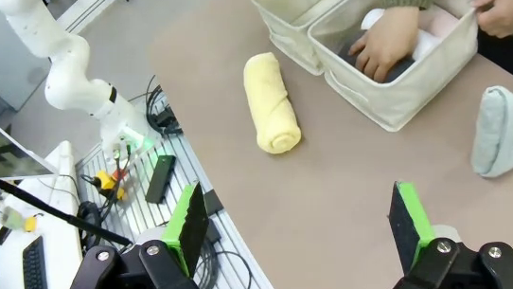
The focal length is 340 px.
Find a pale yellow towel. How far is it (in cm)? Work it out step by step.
Position in the image: (278, 133)
Opposite edges: (250, 110), (287, 98)
Size in pixels = √((287 − 250)² + (110 − 98)²) = 39 px
Physical size ≈ 7.6 cm
Distance from the camera = focal length × physical size ÷ size in pixels = 340 × 7.6 ÷ 39 = 66.3 cm
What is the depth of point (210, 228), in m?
0.788
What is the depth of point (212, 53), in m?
0.955
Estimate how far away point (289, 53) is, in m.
0.822
